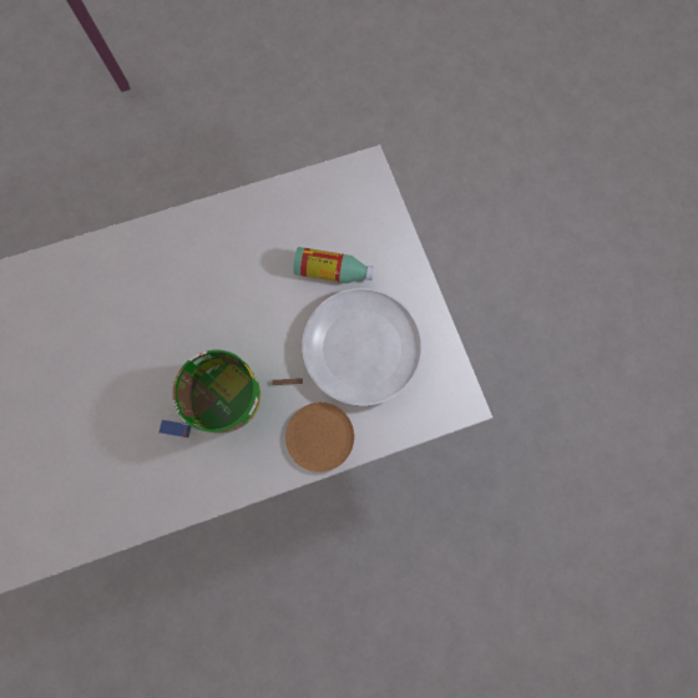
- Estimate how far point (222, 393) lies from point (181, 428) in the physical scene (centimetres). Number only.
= 10.3
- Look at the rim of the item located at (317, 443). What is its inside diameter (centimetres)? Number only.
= 13.4
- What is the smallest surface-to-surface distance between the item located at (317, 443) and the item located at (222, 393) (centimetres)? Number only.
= 6.8
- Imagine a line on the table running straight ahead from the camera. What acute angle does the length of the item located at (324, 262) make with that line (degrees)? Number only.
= 82
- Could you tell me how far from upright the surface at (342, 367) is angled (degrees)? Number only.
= 90
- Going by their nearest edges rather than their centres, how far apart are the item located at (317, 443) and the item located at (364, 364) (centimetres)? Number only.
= 1.9
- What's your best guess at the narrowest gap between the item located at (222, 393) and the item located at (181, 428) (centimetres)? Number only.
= 1.3
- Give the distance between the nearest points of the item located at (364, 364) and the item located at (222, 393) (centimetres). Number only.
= 9.8
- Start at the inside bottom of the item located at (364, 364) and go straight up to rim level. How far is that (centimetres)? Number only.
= 2.7
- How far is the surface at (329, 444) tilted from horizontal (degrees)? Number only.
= 0
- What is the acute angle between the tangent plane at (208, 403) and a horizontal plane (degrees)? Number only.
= 0
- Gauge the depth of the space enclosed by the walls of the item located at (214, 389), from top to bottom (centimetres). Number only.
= 9.0
